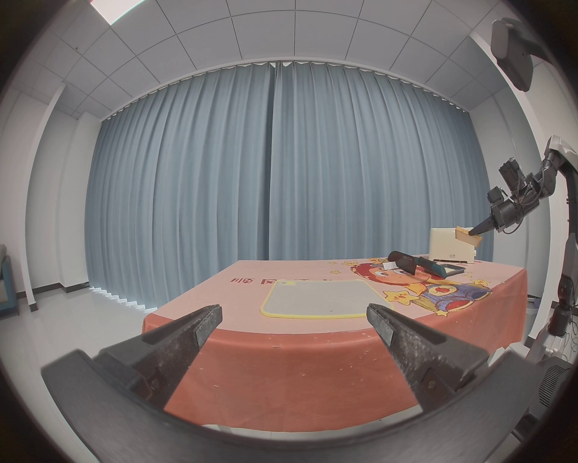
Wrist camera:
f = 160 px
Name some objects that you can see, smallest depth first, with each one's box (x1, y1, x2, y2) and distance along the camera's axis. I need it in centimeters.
black plastic object: [388, 251, 447, 279], 44.9 cm
blue curtain: [269, 63, 489, 260], 124.5 cm

